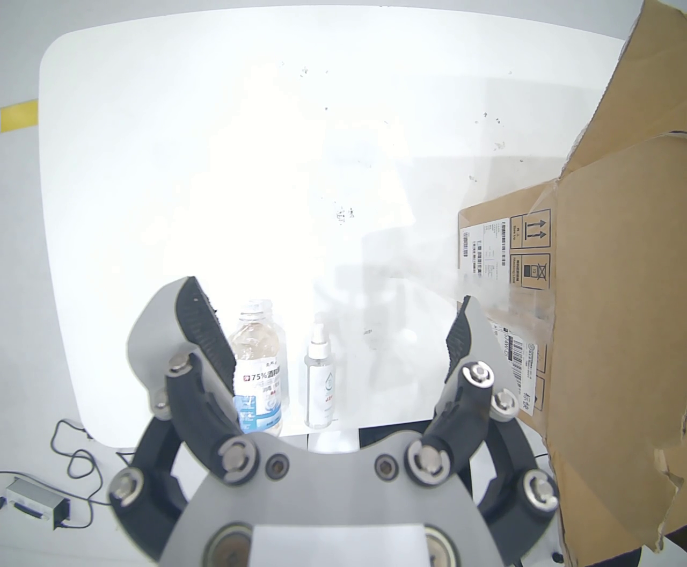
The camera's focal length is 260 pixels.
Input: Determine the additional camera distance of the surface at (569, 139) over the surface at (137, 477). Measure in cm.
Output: 29.3
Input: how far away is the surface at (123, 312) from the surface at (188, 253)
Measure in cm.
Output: 12.3
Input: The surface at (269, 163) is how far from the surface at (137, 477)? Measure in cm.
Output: 34.4
